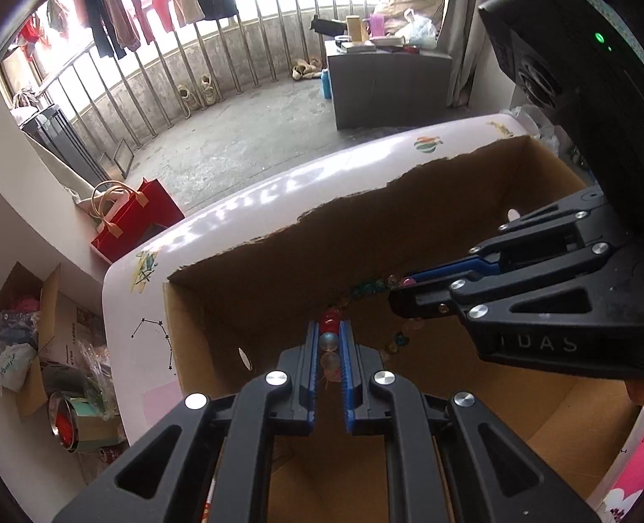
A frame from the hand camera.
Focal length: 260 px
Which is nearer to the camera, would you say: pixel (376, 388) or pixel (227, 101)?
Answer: Pixel (376, 388) is closest.
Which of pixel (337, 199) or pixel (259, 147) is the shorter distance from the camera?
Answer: Going with pixel (337, 199).
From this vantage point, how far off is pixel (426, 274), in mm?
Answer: Around 151 mm.
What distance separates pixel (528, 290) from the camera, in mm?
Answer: 81 mm or so.
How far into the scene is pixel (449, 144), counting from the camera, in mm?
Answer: 315 mm, roughly.
